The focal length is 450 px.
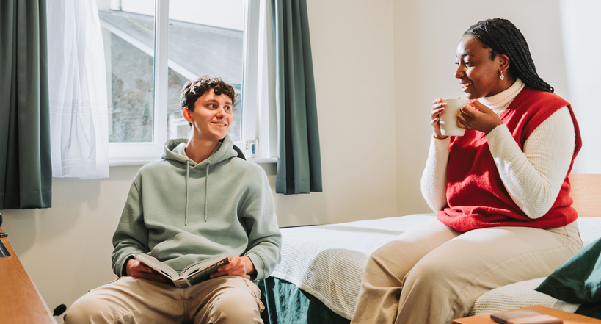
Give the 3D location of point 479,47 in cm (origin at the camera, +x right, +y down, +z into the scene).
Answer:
(52, -34, 135)

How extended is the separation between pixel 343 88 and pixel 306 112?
0.42 metres

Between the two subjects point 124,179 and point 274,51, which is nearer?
point 124,179

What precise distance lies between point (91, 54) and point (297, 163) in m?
1.19

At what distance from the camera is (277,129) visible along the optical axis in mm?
2652

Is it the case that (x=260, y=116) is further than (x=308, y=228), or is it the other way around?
(x=260, y=116)

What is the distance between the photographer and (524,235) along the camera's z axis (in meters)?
1.16

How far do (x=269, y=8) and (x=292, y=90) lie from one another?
516 mm

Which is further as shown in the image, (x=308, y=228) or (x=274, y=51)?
(x=274, y=51)

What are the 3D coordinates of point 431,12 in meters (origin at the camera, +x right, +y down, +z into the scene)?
(0.82, -0.95, 2.91)

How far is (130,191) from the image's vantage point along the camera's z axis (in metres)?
1.45

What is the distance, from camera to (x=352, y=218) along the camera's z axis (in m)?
3.03

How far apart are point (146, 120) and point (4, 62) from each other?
0.72m

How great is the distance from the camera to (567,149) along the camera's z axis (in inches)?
47.4

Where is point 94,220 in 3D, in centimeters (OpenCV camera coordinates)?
(-99, 28, 214)

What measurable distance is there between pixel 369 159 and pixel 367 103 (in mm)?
376

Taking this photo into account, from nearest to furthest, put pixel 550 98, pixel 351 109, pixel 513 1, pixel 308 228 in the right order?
pixel 550 98
pixel 308 228
pixel 513 1
pixel 351 109

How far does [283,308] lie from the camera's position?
165 cm

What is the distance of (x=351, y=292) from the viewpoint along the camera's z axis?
1.35 meters

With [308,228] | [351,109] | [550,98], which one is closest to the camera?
[550,98]

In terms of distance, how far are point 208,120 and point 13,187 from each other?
992 millimetres

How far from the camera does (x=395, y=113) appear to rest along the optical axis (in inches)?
126

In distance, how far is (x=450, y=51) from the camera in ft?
9.14
